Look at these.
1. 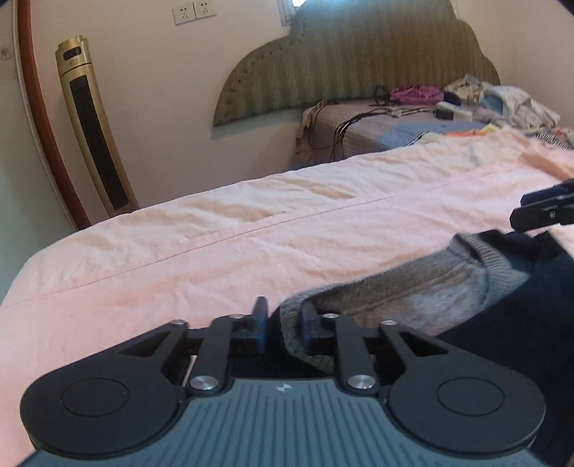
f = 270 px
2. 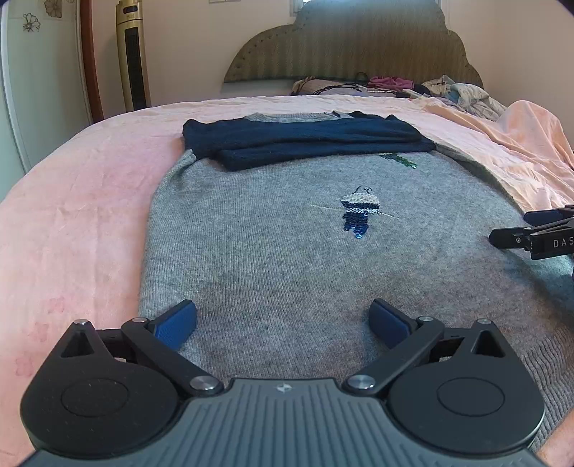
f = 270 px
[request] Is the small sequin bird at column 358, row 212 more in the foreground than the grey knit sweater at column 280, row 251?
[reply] No
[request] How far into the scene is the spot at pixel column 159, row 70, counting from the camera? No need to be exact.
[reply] 44 inches from the camera.
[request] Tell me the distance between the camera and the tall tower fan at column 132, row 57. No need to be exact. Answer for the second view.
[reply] I'd estimate 35 inches.
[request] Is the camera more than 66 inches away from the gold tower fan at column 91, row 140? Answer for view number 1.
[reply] No
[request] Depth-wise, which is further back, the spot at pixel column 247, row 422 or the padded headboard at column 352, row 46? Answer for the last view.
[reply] The padded headboard at column 352, row 46 is further away.
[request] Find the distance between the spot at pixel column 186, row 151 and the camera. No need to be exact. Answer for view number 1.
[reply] The spot at pixel column 186, row 151 sits about 41 inches away.
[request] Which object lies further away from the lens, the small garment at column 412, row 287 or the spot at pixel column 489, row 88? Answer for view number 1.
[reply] The spot at pixel column 489, row 88.
